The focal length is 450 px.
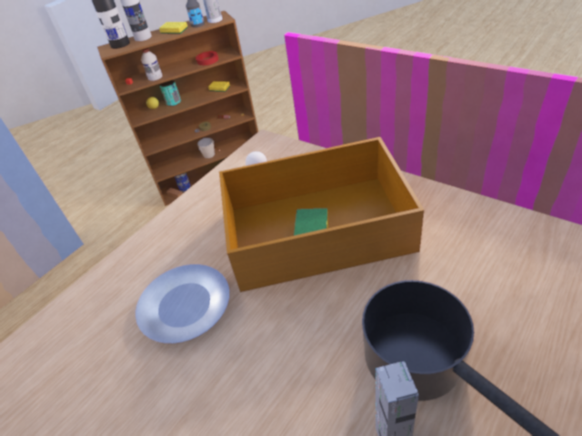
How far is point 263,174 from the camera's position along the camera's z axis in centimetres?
103.8

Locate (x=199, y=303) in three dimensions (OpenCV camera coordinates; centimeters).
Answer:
(-18.4, 17.3, 89.8)

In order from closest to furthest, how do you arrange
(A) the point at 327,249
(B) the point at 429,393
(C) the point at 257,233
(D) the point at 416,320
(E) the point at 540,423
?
(E) the point at 540,423
(B) the point at 429,393
(D) the point at 416,320
(A) the point at 327,249
(C) the point at 257,233

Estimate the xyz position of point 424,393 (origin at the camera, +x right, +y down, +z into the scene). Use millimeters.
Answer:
(205, 271, 689)

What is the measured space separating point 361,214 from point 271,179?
225 millimetres

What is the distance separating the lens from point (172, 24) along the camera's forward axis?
2.02 metres

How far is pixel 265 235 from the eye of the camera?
1.01 metres

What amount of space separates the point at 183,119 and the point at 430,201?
67.26 inches

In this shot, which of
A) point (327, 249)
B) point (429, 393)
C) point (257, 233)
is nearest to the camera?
point (429, 393)

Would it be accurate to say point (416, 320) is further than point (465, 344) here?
Yes

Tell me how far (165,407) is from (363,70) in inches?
37.40

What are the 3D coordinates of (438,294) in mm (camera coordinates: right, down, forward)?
(250, 130, 756)

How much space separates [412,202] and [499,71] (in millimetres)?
394

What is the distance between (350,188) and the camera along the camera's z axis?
109.5 centimetres

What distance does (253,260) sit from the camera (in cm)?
85.4

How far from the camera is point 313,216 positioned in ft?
3.25

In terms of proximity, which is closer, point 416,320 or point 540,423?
point 540,423

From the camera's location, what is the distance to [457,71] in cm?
106.0

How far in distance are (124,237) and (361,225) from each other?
1.82 metres

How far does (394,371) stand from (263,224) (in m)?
0.56

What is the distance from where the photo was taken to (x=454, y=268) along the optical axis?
2.905 ft

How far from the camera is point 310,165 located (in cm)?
104.5

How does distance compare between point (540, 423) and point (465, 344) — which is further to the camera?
point (465, 344)
